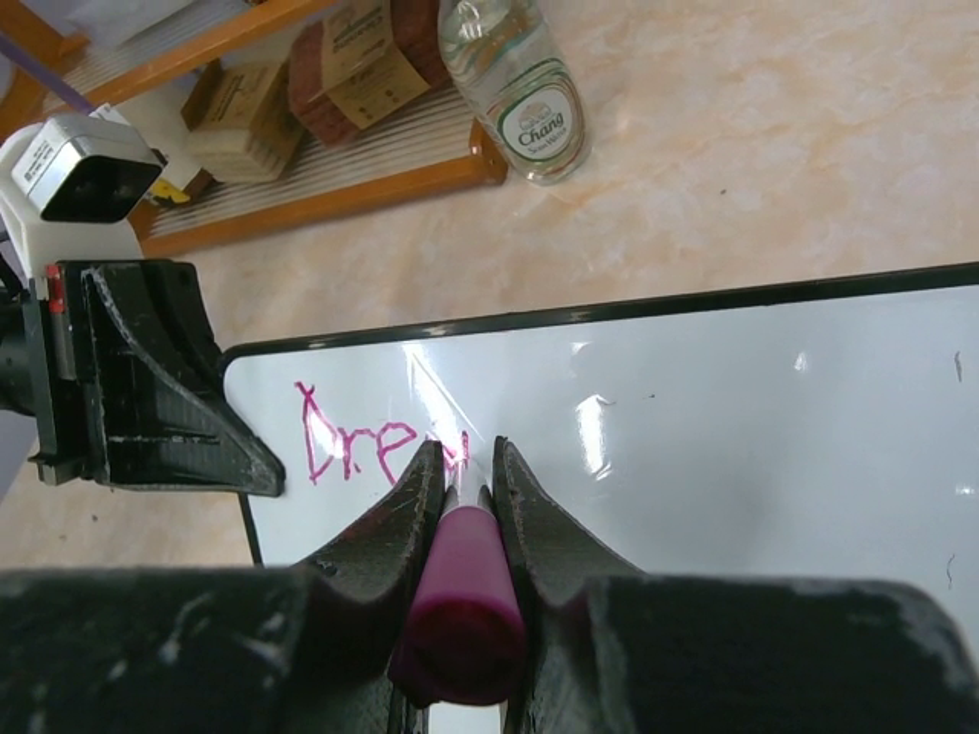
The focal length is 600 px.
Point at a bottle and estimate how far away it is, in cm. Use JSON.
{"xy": [500, 57], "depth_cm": 34.6}
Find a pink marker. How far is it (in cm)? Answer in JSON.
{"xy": [461, 653], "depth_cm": 7.1}
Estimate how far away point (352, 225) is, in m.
0.524
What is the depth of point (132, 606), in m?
0.034
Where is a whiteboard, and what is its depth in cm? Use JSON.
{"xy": [728, 439], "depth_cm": 18.3}
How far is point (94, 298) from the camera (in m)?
0.253
